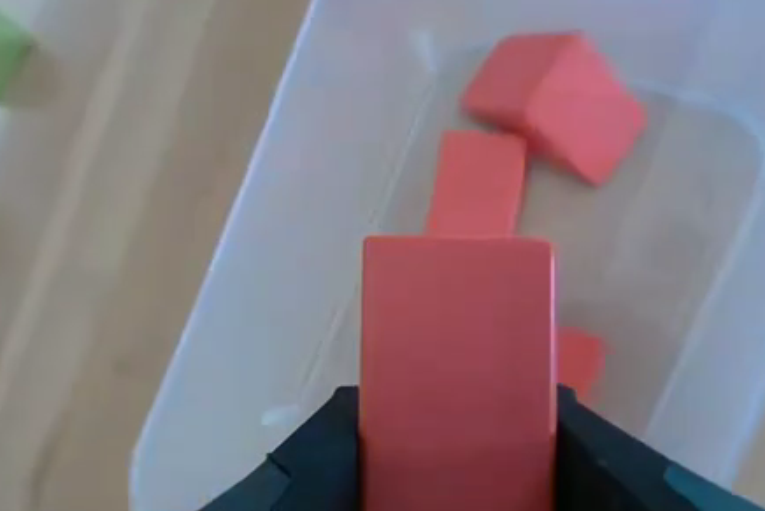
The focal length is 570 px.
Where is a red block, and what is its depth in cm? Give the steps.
Location: (458, 341)
Endpoints: (360, 428), (553, 430)
Size in pixels = √((553 − 360)² + (430 − 428)²) = 193 px
Actual size ≈ 2.8 cm
Depth = focal length × actual size ÷ size in pixels = 570 × 2.8 ÷ 193 = 8.3 cm
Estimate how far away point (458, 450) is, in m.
0.081
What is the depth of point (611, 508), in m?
0.065
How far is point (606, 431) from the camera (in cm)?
8.2
